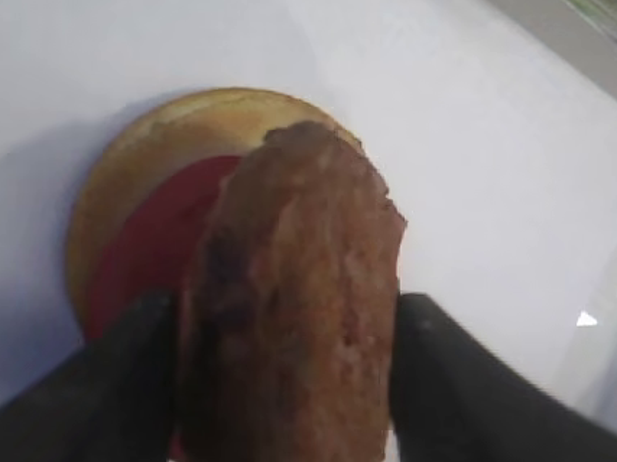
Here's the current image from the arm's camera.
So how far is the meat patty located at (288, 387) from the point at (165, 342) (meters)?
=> 0.019 metres
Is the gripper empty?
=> No, it is holding a brown piece.
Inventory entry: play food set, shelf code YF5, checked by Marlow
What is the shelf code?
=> The shelf code is YF5.
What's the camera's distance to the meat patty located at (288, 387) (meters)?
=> 0.104 metres
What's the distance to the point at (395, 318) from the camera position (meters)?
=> 0.117 metres
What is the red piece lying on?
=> A round tan piece, like a bun
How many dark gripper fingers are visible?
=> Two
